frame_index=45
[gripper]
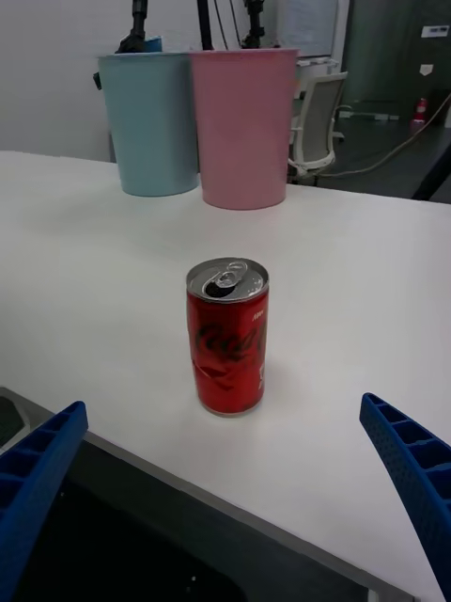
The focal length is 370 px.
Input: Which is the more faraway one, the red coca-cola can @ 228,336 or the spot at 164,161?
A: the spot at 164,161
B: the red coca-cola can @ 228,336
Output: A
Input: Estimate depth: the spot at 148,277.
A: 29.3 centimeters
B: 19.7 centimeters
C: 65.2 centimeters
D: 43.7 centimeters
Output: D
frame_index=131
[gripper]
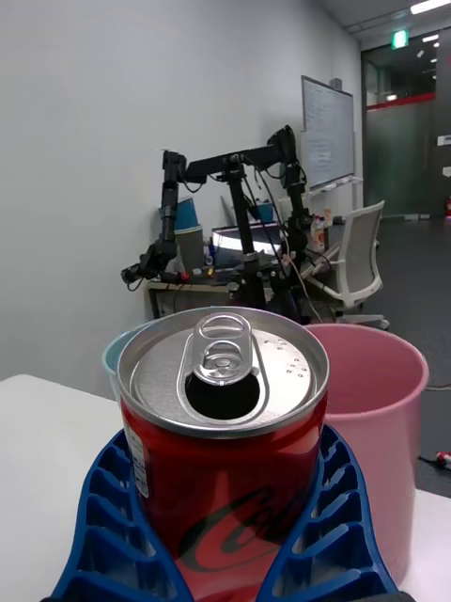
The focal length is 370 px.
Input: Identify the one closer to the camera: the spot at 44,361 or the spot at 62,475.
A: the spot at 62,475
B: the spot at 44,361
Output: A
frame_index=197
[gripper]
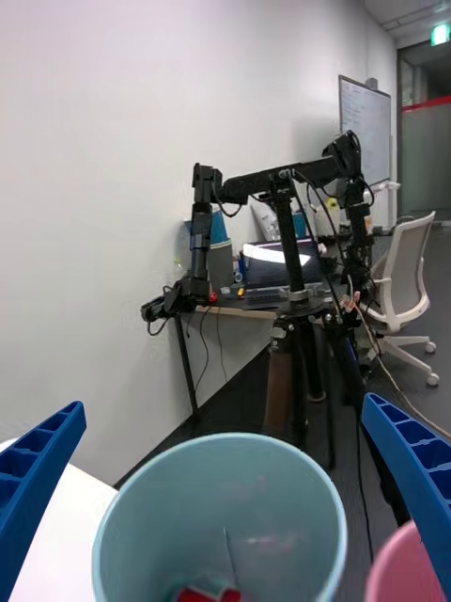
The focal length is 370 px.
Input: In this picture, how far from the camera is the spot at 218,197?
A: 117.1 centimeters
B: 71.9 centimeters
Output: B
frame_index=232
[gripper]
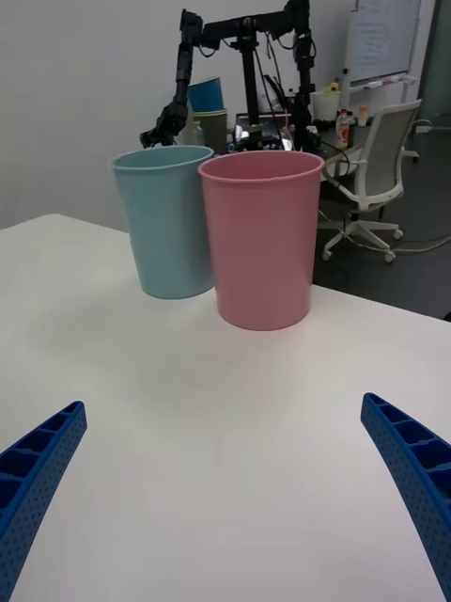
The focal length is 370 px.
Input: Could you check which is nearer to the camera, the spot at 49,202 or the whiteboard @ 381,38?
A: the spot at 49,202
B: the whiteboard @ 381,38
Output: A
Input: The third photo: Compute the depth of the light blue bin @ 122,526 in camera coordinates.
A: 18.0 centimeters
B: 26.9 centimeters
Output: B
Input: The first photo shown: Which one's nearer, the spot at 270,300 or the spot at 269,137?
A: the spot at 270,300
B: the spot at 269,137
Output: A
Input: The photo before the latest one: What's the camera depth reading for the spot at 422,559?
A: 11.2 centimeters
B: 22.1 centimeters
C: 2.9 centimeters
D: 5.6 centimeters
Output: B
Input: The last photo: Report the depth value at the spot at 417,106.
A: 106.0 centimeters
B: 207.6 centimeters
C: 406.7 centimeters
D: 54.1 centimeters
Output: B
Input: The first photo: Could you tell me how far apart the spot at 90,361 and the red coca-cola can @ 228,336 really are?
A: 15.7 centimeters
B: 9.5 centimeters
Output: A
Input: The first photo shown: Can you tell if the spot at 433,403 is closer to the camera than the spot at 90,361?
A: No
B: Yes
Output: B
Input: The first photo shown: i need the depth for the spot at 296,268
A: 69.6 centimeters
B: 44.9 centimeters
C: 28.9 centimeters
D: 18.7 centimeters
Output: B
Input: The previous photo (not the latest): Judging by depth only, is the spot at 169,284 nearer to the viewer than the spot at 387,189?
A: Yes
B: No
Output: A
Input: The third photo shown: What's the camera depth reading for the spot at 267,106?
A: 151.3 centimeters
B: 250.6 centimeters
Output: B
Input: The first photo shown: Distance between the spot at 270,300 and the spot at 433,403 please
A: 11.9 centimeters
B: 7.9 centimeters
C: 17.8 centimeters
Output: C
